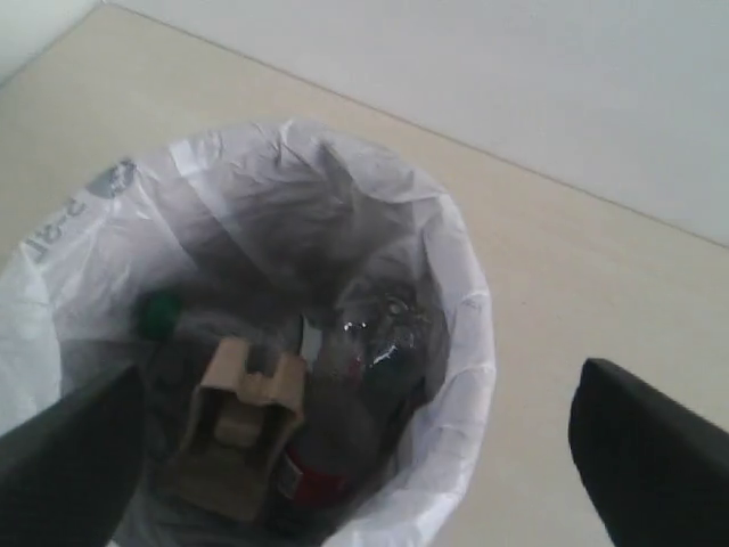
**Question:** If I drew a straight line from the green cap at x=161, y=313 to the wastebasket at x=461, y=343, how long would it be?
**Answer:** 22.6 centimeters

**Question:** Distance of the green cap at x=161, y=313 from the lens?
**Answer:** 38.0 centimeters

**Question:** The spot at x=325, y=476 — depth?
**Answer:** 34.9 centimeters

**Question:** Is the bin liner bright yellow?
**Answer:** No, the bin liner is white.

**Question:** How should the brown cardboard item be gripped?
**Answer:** Gently, so it isn't crushed.

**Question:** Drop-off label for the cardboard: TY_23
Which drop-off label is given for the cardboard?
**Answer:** TY_23

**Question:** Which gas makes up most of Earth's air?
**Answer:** Nitrogen

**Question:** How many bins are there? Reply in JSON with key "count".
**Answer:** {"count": 1}

